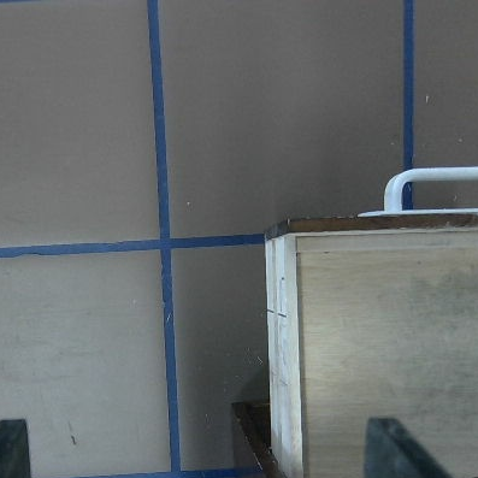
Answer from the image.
With respect to the gripper, is the handle located on the left or on the right? Tell me briefly. Easy: right.
how far do I still have to push forward to be even with the handle
I need it in centimeters. Tell me briefly. 26.3 cm more.
